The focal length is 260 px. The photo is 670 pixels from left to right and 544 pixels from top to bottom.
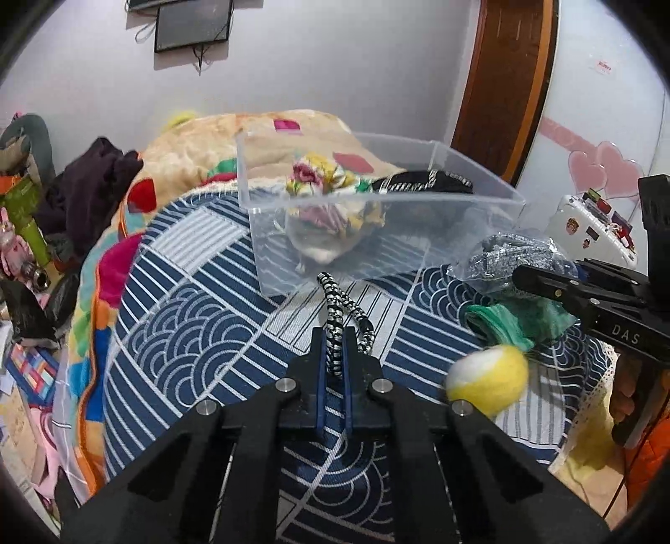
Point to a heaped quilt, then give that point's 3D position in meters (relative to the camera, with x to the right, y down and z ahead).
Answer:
(260, 134), at (-0.076, -0.137, 0.227)

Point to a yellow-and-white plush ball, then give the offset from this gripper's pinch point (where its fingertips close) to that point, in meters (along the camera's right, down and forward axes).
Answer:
[488,383], offset (0.073, 0.019, -0.032)

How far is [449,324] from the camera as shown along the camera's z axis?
0.568 ft

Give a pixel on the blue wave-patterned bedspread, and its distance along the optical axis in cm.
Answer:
(189, 327), 14.2 cm

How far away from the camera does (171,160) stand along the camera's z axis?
50.0 cm

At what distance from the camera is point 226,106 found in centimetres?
113.6

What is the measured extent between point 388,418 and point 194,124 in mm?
825

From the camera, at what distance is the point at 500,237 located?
0.16 meters

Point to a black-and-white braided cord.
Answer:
[337,318]

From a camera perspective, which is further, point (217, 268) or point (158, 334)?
point (217, 268)

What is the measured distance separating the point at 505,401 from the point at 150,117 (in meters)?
1.64

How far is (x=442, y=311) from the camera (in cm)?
18.2

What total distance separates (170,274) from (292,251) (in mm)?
106

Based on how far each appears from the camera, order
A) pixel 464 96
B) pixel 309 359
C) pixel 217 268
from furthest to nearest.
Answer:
pixel 464 96, pixel 217 268, pixel 309 359

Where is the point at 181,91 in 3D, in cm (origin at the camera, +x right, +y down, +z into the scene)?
(-82.3, -95.7, 93.5)

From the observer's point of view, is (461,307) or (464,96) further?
(464,96)

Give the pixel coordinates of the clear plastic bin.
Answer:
(377,201)

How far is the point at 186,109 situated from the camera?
1028mm

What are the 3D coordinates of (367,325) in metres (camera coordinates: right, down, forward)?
(0.019, 0.033, 0.151)

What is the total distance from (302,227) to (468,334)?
139 mm

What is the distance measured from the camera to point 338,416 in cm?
11.9

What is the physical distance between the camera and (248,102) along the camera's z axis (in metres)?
1.18
